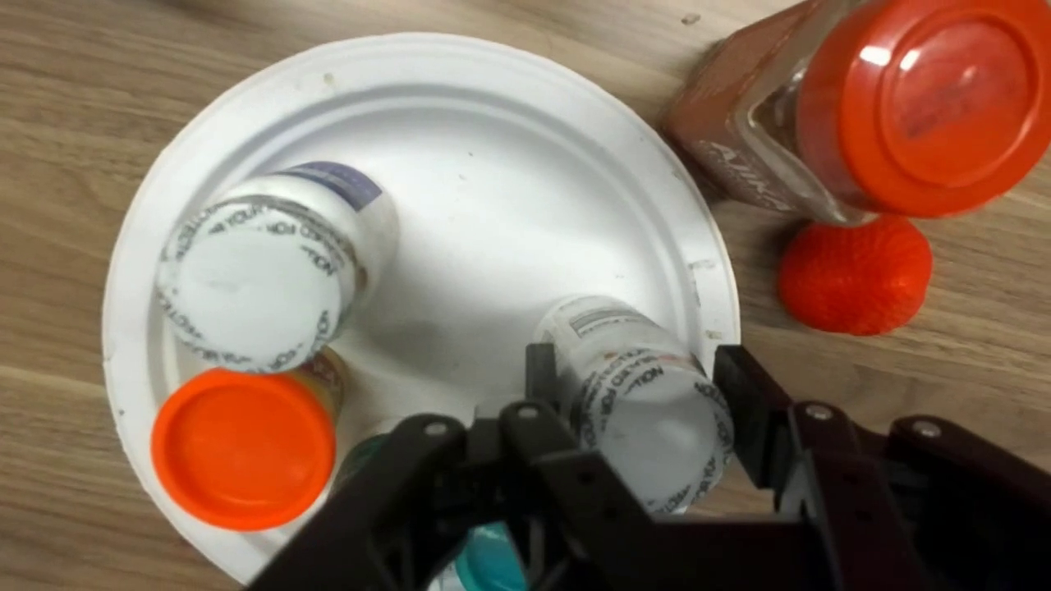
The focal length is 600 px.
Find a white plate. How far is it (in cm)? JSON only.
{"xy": [427, 54], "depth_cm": 18.4}
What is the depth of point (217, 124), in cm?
18.6
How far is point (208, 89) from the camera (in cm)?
20.0
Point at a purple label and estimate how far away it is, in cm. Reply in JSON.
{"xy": [254, 286], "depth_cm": 13.2}
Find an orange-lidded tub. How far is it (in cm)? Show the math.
Position in the image: (244, 447)
Opposite edges: (151, 446), (334, 457)
Size in pixels = √((334 - 151)² + (457 - 446)²) = 183 px
Real size ≈ 5.1 cm
Distance from the camera = focal length · real size / size in pixels = 600 · 5.1 / 183 = 16.7 cm
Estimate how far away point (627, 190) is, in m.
0.197
